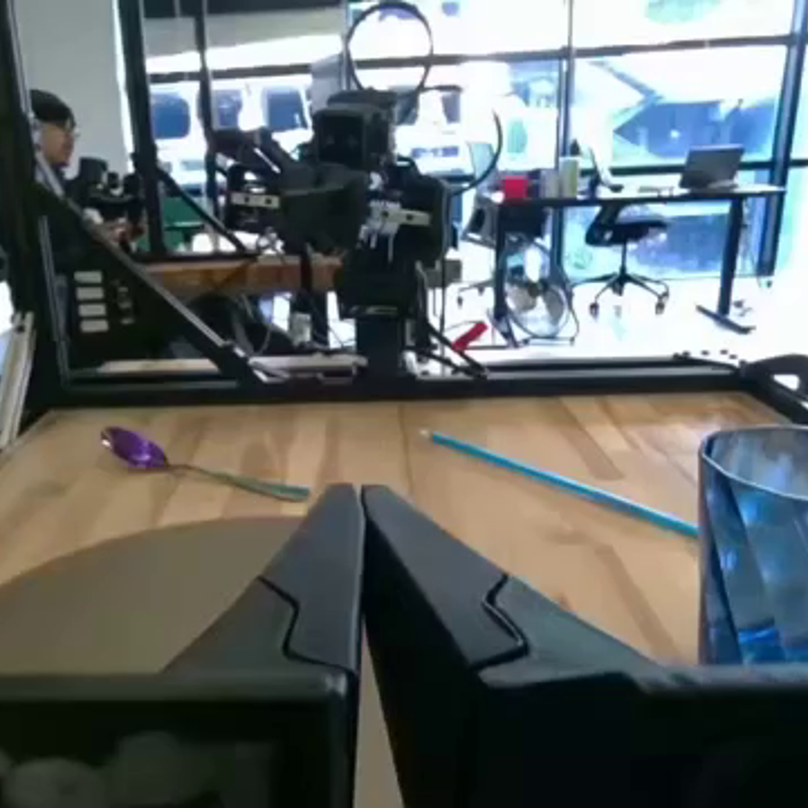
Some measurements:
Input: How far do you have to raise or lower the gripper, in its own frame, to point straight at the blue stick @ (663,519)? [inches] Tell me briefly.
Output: It's 7.6 inches down.
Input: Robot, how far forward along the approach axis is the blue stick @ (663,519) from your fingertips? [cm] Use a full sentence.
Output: The gripper's remaining advance to be level with the blue stick @ (663,519) is 33.2 centimeters.
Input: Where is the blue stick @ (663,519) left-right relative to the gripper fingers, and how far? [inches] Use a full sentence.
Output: Taken left-right from the claw, the blue stick @ (663,519) is located 9.1 inches right.
